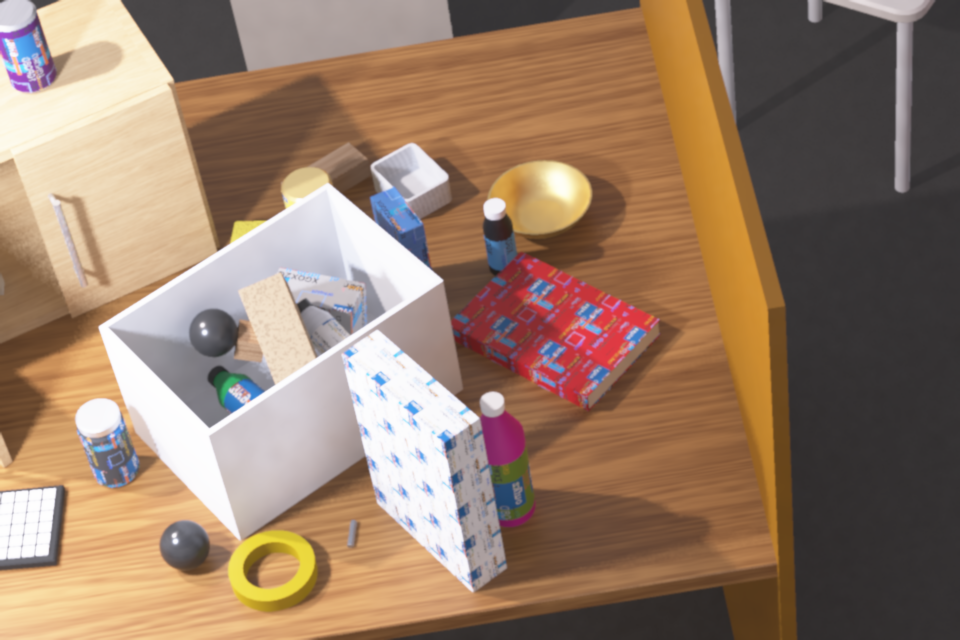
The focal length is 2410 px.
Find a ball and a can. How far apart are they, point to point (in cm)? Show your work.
Ball: at (213, 332), depth ≈ 323.7 cm
Can: at (25, 47), depth ≈ 329.1 cm
Gap across the image ≈ 47.0 cm
Depth gap = 329.1 − 323.7 = 5.4 cm
Distance = √(gap across the image² + depth gap²) = √(47.0² + 5.4²) = 47.3 cm
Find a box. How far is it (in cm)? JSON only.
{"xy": [426, 459], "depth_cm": 295.9}
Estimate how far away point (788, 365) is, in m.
4.423
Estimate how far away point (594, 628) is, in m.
4.079
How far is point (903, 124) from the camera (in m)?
4.555
